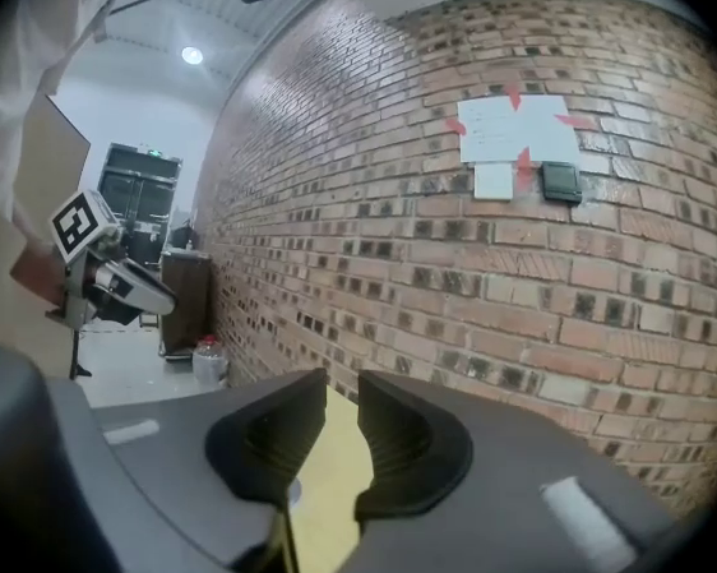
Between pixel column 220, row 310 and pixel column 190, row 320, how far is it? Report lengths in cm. 29.8cm
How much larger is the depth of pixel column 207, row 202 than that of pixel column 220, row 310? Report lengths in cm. 73.8cm
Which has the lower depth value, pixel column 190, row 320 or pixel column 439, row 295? Pixel column 439, row 295
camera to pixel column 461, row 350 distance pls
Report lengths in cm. 41.8cm
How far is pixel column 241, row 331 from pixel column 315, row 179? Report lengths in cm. 104.8cm
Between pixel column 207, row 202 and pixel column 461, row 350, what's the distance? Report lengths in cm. 330.3cm
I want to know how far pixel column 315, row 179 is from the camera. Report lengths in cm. 72.4cm
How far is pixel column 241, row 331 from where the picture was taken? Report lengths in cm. 113.6cm
